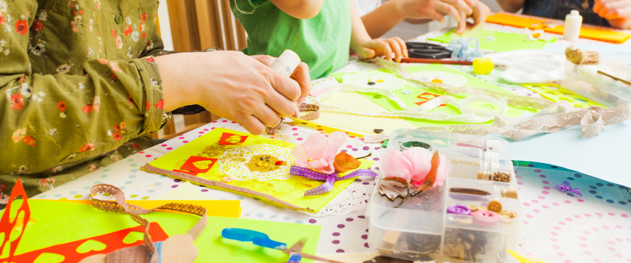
Q1. Need the closer of the white glue bottle at pixel (287, 67) and the purple ribbon at pixel (326, 178) to the camera.
A1. the purple ribbon

Q2. The white glue bottle at pixel (287, 67) length in centimeters?
A2. about 9.3 cm

Q3. The yellow paper at pixel (270, 186) and the white paint palette: which is further from the camera?
A3. the white paint palette

